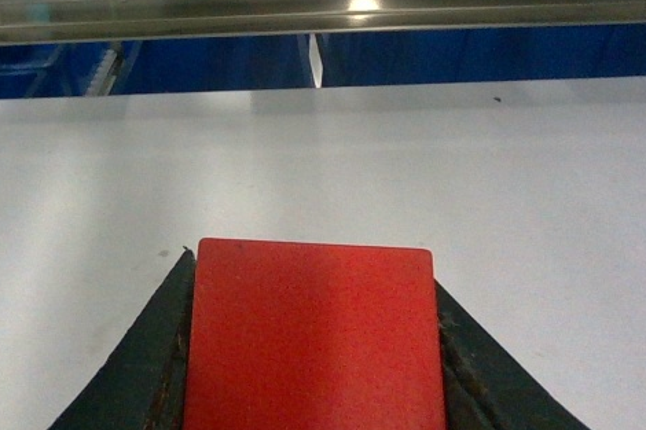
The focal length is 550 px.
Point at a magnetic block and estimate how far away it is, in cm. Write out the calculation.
Location: (314, 357)
Opposite edges: (190, 352), (440, 352)
Apparent size = 440 - 190 = 250 px
True size ≈ 3.5 cm
Depth = focal length × true size / apparent size = 550 × 3.5 / 250 = 7.7 cm
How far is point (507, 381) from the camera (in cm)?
6.9
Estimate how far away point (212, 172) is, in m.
0.420
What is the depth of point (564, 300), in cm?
33.3
